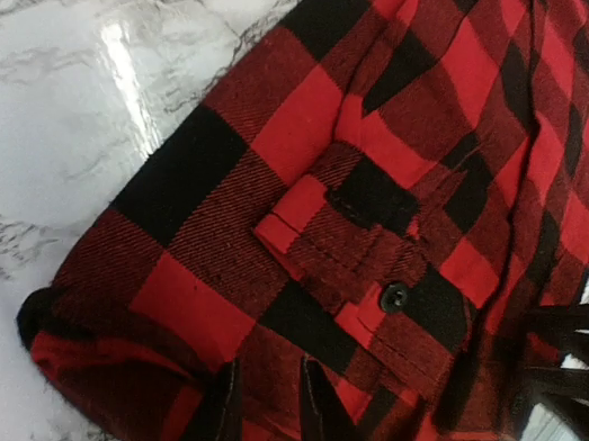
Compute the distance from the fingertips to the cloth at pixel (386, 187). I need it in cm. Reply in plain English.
Roughly 7.0 centimetres.

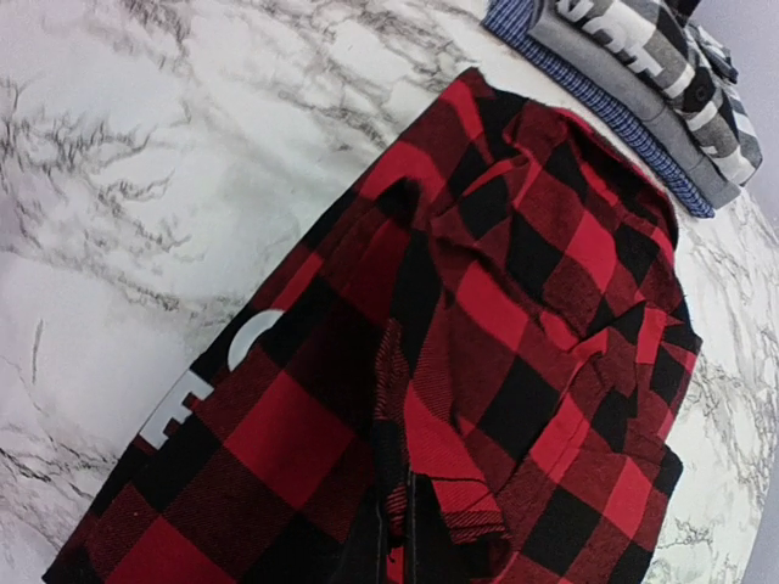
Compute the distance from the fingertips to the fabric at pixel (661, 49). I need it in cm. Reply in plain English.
Roughly 34.3 centimetres.

